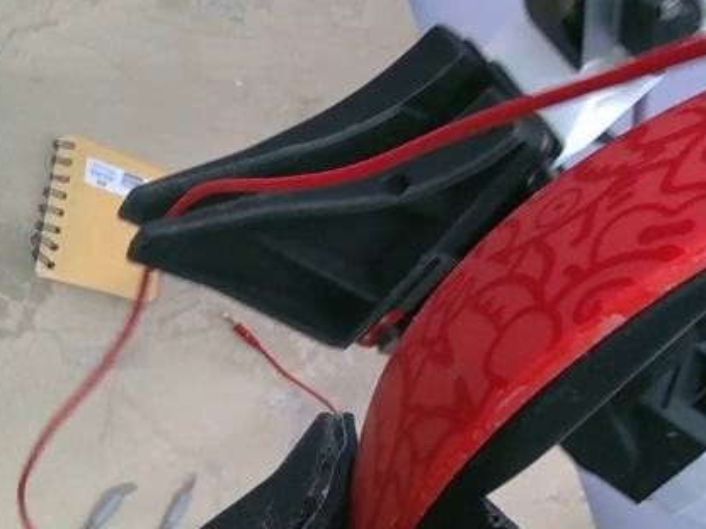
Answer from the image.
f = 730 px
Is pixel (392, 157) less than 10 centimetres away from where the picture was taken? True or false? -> False.
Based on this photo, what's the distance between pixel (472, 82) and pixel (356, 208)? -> Approximately 6.4 centimetres.
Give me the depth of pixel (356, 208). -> Approximately 22.1 centimetres.
